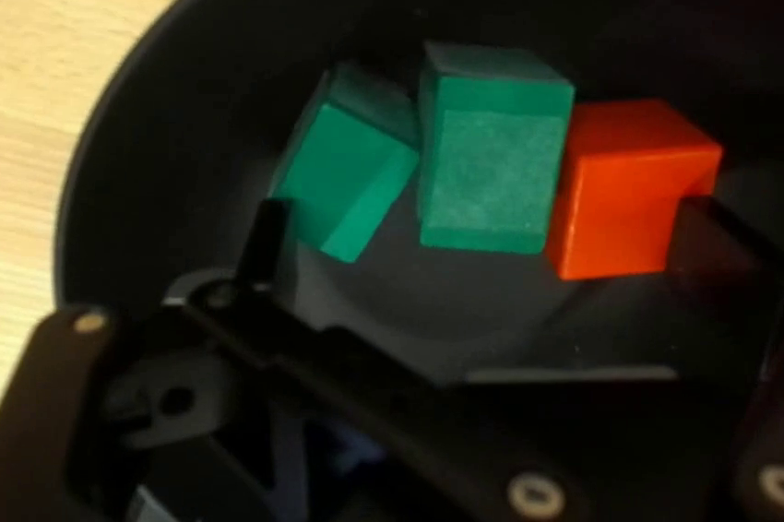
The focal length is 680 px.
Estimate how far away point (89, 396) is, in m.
0.089
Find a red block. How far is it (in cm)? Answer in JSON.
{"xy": [624, 203], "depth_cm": 15.2}
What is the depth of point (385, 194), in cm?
14.8
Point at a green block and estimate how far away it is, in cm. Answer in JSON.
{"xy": [348, 172], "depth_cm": 14.6}
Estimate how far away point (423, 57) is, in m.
0.163
